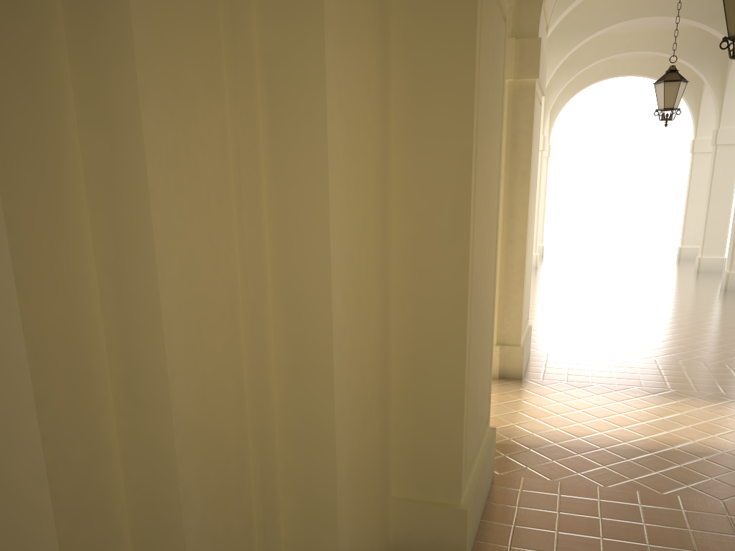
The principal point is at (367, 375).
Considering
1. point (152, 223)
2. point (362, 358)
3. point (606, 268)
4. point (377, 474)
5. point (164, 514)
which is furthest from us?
point (606, 268)

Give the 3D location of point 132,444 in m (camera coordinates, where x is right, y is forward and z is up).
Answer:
(-0.89, 2.38, -0.26)

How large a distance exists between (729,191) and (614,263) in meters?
4.07

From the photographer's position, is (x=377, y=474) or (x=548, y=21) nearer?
(x=377, y=474)

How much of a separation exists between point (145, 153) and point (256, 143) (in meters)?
0.71

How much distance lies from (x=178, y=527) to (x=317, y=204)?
145 cm

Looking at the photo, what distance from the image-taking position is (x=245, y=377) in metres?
2.80

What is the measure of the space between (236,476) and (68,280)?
111 cm

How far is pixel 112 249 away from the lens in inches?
85.7

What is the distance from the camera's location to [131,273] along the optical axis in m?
2.18

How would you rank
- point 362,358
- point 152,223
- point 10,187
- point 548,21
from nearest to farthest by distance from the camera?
point 10,187
point 152,223
point 362,358
point 548,21

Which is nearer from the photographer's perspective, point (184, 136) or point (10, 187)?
point (10, 187)

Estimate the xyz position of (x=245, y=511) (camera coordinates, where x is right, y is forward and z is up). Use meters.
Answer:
(-0.56, 2.89, -0.62)

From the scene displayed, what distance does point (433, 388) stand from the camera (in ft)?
12.5

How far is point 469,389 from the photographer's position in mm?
3925

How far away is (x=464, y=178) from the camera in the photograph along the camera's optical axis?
3.44 m

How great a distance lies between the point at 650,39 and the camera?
1757cm

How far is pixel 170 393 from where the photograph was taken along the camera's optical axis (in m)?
2.27

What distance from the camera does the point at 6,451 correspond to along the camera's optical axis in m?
2.11

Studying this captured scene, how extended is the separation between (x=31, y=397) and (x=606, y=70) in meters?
23.9

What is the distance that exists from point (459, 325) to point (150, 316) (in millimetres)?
1958

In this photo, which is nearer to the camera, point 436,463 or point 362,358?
point 362,358

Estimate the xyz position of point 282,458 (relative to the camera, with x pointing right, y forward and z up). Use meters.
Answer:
(-0.42, 3.10, -0.41)
